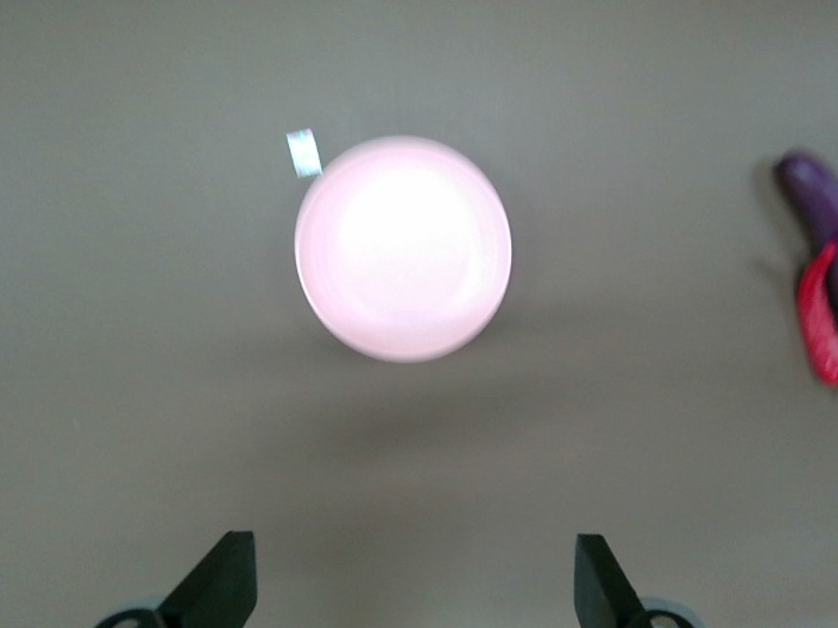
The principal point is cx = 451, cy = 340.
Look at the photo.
Operator: I need the 3D location of the small pale scrap in the camera's coordinate frame (x right, y down, z forward). What is it in millimetres?
Robot: (-136, -178, 491)
